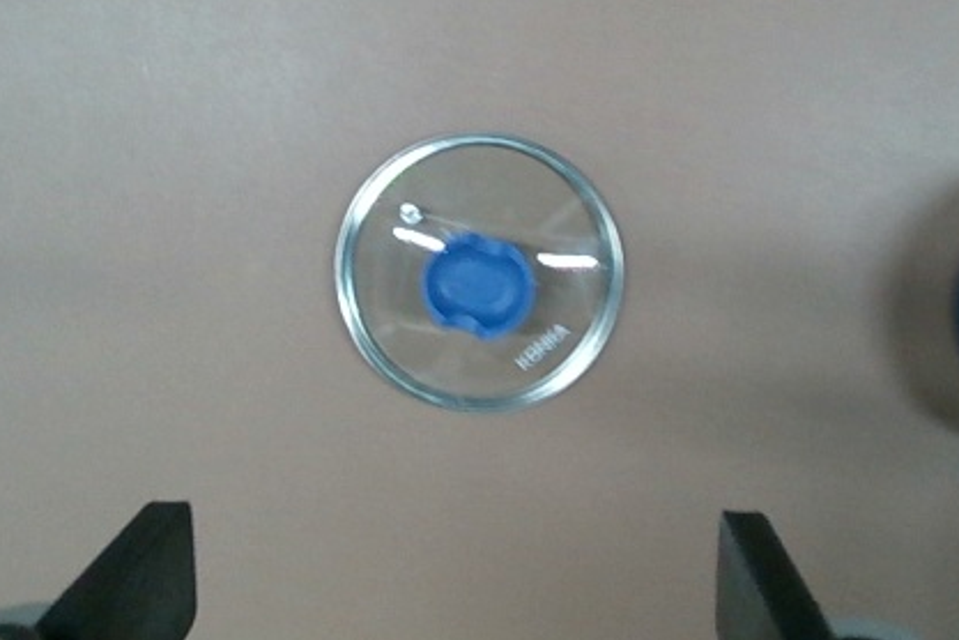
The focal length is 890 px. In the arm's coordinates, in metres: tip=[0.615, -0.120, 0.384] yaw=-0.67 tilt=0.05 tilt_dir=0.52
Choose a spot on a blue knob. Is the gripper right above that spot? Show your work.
Blue knob: at (477, 277)
Going straight down, the gripper lands at: (484, 316)
Error right in the image ≈ -0.004 m
Error up in the image ≈ 0.021 m
Image right, in the arm's axes = (cos(yaw), sin(yaw)) = (cos(-0.67), sin(-0.67)) = (0.784, -0.621)
Image up, in the arm's axes = (-sin(yaw), cos(yaw)) = (0.621, 0.784)
Move = error right × image right + error up × image up = -0.004 × (0.784, -0.621) + 0.021 × (0.621, 0.784) = (0.010, 0.019) m
Target = tip + move = (0.615, -0.120) + (0.010, 0.019) = (0.625, -0.101) m
Length of the move = √(0.010² + 0.019²) = 0.021 m
Lined up (within 0.02 m)? 0.021 ≥ 0.02, so no
